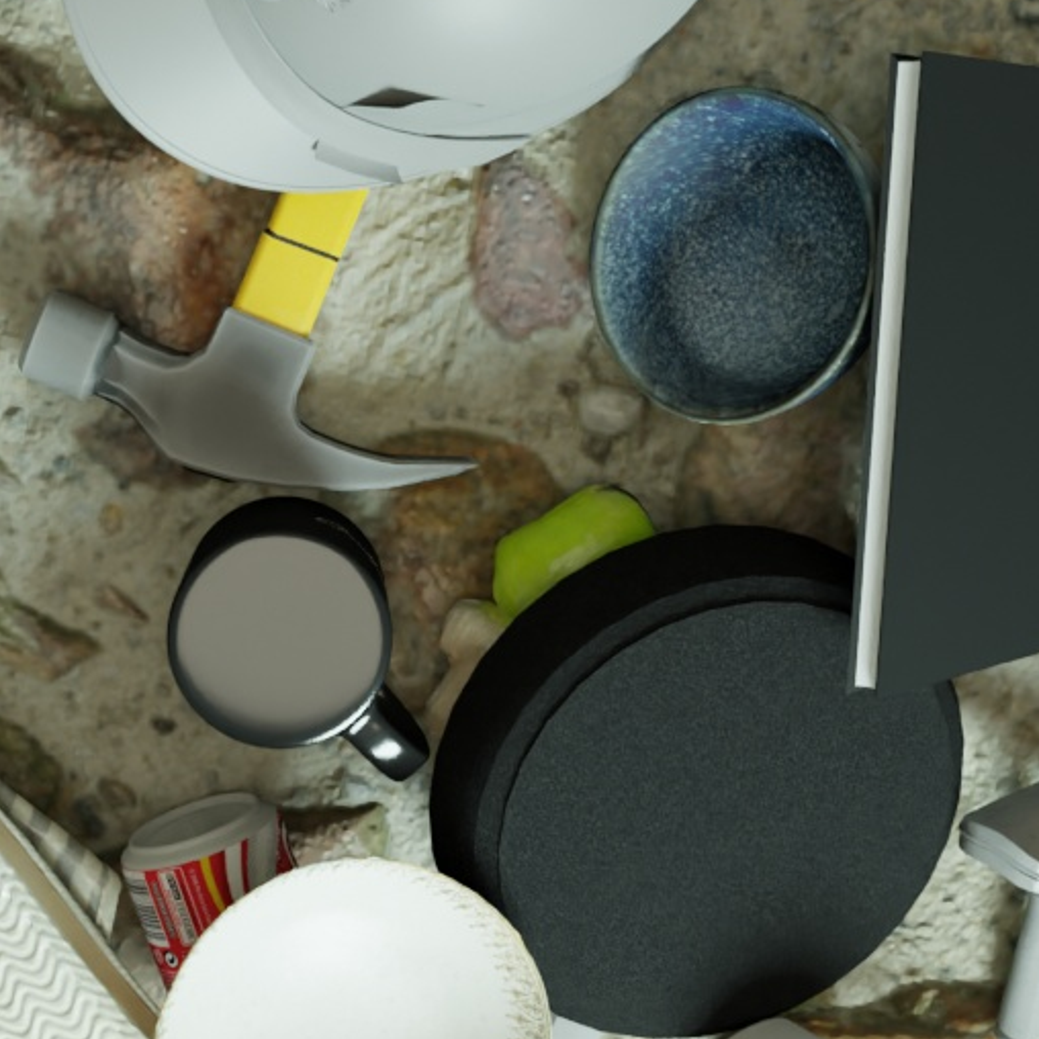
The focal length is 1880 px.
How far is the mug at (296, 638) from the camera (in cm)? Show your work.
Edge pixels: (293, 496), (293, 748)
True size ≈ 9.2 cm
Apparent size = 748 - 496 = 252 px
Distance from the camera = focal length × true size / apparent size = 1880 × 9.2 / 252 = 68.6 cm
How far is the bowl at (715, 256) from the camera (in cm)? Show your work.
Edge pixels: (732, 87), (732, 425)
True size ≈ 11.9 cm
Apparent size = 425 - 87 = 338 px
Distance from the camera = focal length × true size / apparent size = 1880 × 11.9 / 338 = 66.2 cm
